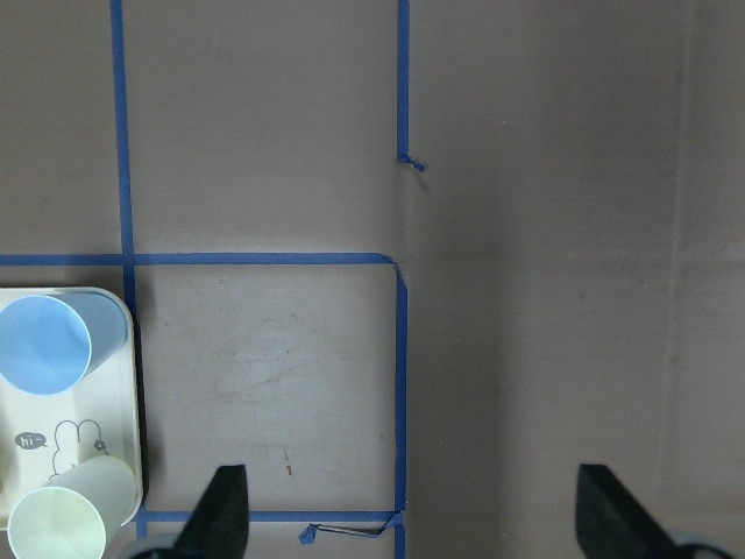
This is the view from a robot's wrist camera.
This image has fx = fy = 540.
Printing this photo line by line beginning at the top, would the white cup at pixel 65,524 start printing earlier than the blue cup at pixel 47,345?
no

Swinging the camera right or left would put the blue cup at pixel 47,345 closer to the centre of view. Which is it?
left

Taking the top-left corner as the origin, which would have the maximum y pixel coordinate, the white cup at pixel 65,524 or the blue cup at pixel 47,345?
the white cup

Where would the blue cup at pixel 47,345 land, bottom or top, once the image is given a quarter-turn clockwise?
top

